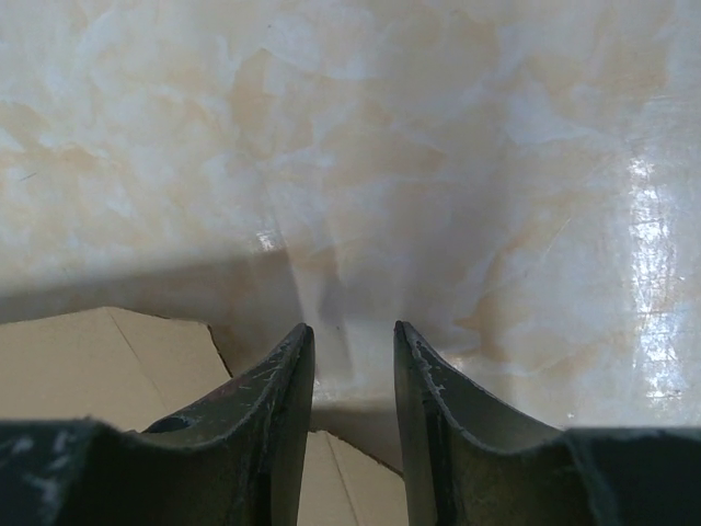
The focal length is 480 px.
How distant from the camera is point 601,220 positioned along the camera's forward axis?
12.0 centimetres

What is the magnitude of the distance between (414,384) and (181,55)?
12.0 centimetres

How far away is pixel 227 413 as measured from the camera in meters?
0.079

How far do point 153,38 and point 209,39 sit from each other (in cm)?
2.0

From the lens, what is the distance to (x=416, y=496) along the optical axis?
0.306 ft

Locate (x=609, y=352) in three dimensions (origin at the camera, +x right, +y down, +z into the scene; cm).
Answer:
(7.3, 2.5, 13.1)

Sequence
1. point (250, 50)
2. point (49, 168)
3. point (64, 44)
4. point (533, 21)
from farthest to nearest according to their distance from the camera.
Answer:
point (49, 168), point (64, 44), point (250, 50), point (533, 21)

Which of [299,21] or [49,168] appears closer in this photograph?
[299,21]

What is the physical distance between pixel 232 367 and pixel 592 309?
127 mm

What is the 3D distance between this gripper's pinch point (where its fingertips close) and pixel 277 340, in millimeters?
35

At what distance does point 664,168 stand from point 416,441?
88mm

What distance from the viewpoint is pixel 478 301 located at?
13.9 centimetres

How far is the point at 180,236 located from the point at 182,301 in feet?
0.086

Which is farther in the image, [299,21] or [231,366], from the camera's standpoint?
[231,366]

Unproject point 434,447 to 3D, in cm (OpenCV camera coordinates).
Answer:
(1.3, 2.9, 7.2)

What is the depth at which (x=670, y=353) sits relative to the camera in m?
0.125

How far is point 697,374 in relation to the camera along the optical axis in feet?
0.408

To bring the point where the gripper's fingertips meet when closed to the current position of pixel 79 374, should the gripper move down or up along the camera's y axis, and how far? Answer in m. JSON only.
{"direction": "down", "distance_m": 0.029}

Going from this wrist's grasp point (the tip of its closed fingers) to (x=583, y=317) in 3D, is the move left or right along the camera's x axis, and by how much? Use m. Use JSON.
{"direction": "right", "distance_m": 0.064}

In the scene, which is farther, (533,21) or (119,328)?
(119,328)

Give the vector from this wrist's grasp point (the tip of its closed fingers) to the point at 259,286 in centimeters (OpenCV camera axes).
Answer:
(-3.2, -1.3, 1.6)

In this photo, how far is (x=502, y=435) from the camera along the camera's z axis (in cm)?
6.7

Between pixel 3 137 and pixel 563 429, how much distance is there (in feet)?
0.735

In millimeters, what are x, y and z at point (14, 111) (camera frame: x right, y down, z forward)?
(-123, -56, 176)

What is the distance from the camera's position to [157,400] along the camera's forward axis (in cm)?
20.7

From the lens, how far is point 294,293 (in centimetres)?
16.1

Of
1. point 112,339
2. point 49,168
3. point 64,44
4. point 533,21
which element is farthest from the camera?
point 112,339
